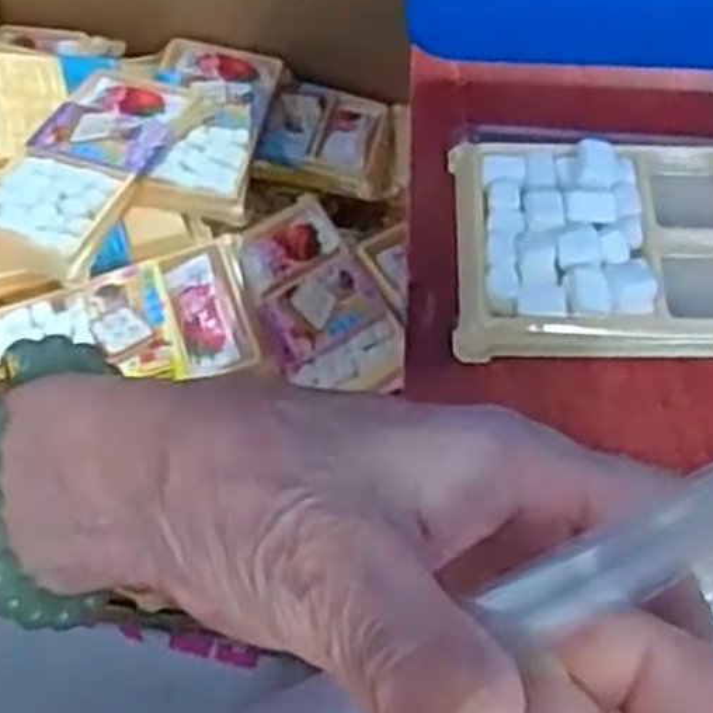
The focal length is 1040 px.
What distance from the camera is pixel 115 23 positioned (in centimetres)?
63.8

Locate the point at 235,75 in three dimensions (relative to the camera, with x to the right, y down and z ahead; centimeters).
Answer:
(-7.3, -16.8, 61.5)

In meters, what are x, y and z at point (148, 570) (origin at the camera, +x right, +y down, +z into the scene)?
(-0.044, 0.045, 0.231)

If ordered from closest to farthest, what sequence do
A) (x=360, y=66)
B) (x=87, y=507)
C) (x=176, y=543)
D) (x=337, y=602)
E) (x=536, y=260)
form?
(x=337, y=602) → (x=176, y=543) → (x=87, y=507) → (x=536, y=260) → (x=360, y=66)

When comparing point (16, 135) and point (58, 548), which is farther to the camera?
point (16, 135)

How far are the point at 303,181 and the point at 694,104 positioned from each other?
0.295m

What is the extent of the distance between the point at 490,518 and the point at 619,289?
13.8 centimetres

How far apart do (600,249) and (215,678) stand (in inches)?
17.02

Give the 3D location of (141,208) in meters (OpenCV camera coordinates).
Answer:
(-0.114, -0.079, 0.559)

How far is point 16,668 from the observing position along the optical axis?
0.654 meters

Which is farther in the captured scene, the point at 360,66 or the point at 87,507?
the point at 360,66

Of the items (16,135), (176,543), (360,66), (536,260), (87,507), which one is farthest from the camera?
(360,66)

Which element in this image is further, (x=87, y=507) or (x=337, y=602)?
(x=87, y=507)

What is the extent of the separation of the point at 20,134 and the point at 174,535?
426 millimetres

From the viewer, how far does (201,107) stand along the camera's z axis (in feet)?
1.888

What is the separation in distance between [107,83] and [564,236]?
1.158 feet

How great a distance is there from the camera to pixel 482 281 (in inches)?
12.73

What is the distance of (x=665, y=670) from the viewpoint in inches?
6.41

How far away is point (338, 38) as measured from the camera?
61.1 cm

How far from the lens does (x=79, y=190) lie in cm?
53.4

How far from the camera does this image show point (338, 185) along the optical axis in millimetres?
609

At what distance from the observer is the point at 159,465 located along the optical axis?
0.203m

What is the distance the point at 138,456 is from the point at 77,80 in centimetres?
43.7
